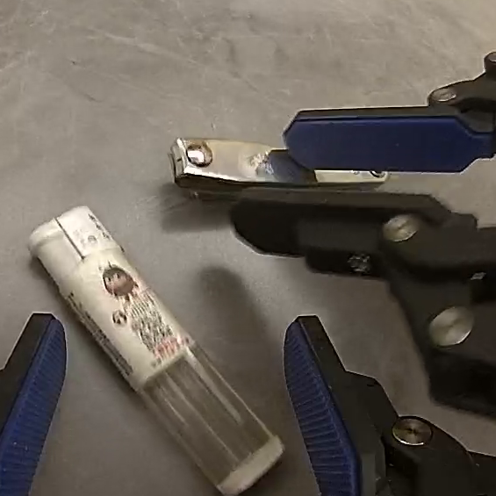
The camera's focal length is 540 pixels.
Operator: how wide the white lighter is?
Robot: 1.8 centimetres
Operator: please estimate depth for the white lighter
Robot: 12.0 centimetres
